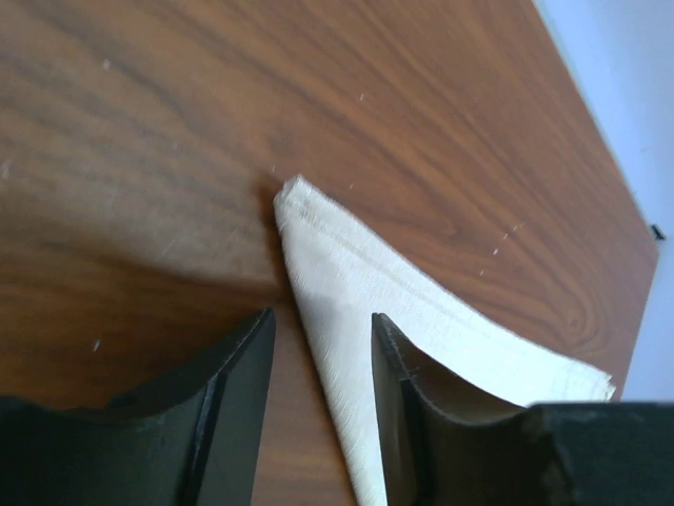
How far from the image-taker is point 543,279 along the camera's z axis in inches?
12.32

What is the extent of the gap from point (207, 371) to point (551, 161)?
0.932 ft

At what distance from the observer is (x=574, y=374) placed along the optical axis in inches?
15.11

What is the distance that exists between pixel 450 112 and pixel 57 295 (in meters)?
0.18

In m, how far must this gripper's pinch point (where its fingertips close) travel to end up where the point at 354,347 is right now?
0.04

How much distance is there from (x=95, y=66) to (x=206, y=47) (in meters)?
0.03

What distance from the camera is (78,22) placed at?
0.10m

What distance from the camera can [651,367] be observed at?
56.6 centimetres

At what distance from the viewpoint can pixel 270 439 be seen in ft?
0.53

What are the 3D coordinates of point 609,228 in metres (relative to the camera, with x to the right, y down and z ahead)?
(0.259, -0.028, 0.397)

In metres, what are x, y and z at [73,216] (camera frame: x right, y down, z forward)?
(-0.072, -0.011, 0.108)

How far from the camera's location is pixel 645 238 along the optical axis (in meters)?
0.49

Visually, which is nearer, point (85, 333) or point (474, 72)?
point (85, 333)

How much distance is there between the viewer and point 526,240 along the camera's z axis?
0.928 feet

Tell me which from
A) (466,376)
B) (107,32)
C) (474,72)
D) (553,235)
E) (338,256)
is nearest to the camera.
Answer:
(107,32)

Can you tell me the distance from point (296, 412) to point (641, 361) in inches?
23.74

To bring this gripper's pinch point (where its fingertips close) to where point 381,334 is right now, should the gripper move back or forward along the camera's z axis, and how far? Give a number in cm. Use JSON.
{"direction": "back", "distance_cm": 2.6}

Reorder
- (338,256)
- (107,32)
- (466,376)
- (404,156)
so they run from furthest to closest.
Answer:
(466,376) → (404,156) → (338,256) → (107,32)

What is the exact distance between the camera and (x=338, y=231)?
167 mm

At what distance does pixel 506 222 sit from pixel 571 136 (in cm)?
10.9

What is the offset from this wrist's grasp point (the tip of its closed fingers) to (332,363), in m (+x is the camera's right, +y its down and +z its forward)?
(0.003, 0.021, 0.026)

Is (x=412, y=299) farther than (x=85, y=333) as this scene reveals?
Yes

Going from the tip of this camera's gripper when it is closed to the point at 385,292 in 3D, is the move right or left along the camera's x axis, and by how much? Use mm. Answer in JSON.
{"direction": "right", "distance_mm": 28}

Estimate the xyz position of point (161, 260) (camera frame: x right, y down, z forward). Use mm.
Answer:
(-56, 1, 125)

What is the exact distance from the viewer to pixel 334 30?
15.4 centimetres

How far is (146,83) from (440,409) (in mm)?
114

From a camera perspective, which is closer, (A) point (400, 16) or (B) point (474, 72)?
(A) point (400, 16)
